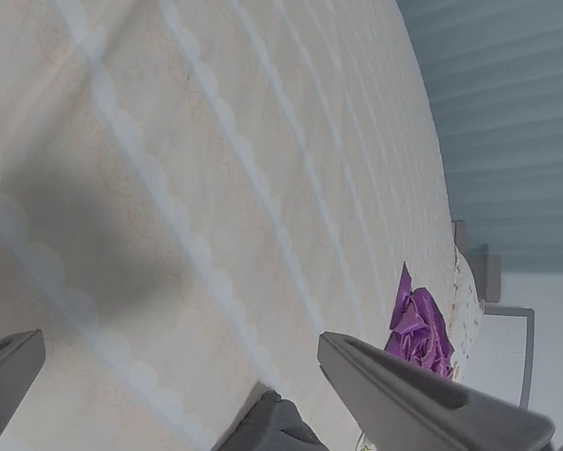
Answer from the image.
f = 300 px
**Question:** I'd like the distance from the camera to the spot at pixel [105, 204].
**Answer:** Looks like 5.1 in.

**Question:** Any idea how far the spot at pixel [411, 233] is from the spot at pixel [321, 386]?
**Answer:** That's roughly 16.7 in.

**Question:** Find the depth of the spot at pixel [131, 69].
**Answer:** It's about 5.4 in away.

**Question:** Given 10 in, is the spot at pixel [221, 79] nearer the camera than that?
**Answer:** yep

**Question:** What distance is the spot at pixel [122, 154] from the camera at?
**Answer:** I'd estimate 5.4 in.

